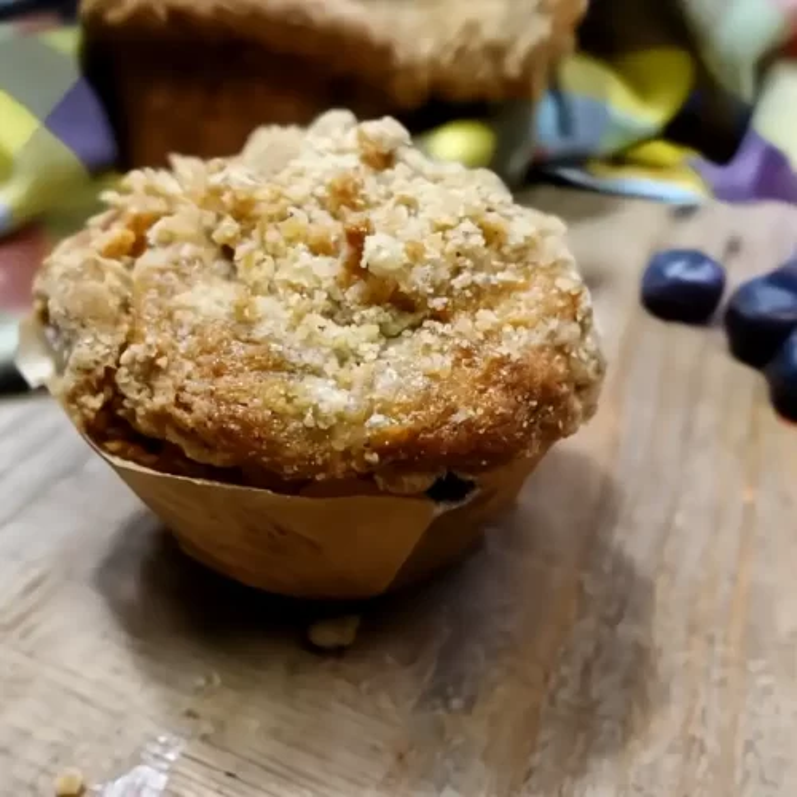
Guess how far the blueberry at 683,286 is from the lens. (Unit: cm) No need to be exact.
31 centimeters.
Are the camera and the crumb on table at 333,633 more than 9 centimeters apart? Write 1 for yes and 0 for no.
1
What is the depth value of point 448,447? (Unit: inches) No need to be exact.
8 inches.
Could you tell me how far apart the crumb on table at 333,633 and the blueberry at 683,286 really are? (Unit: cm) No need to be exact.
12 centimeters.
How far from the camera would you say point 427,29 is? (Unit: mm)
334 millimeters.
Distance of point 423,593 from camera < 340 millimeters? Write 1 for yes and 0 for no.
1
